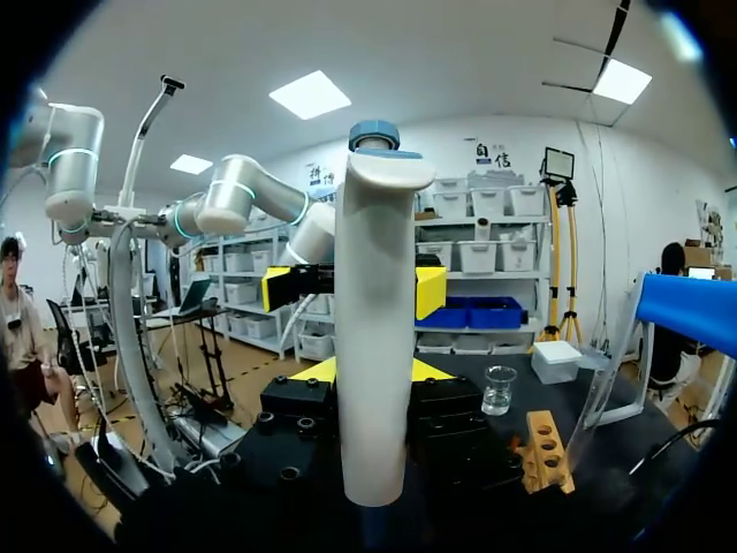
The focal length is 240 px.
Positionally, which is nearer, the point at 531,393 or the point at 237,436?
the point at 531,393

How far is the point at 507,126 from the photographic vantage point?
197.9 centimetres

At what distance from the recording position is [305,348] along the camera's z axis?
2.31 meters

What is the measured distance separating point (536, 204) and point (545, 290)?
849mm

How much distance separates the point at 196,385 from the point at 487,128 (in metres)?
3.87

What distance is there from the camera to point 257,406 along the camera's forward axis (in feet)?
4.84

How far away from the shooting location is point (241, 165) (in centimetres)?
47.5

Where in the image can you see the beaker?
[498,391]

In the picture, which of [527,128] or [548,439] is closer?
[548,439]

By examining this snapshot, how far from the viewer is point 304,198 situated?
648mm

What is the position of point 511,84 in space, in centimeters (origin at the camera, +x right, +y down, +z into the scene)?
(125.8, -167.6, 145.4)

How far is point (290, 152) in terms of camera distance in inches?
119.45

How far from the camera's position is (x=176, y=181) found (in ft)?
10.63

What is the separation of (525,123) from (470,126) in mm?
650

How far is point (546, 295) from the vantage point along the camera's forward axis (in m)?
1.83

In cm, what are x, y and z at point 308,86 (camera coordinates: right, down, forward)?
(-57.8, -161.2, 165.3)

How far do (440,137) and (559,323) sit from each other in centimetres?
226.6
